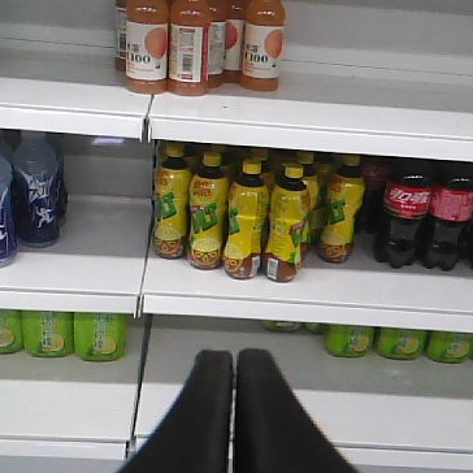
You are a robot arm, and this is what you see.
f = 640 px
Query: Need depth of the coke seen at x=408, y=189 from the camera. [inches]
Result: 44.0in
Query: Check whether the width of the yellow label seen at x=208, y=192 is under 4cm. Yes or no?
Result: no
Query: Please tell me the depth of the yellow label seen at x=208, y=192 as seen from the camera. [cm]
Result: 105.3cm
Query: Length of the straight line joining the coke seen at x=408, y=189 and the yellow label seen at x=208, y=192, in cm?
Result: 35.0cm
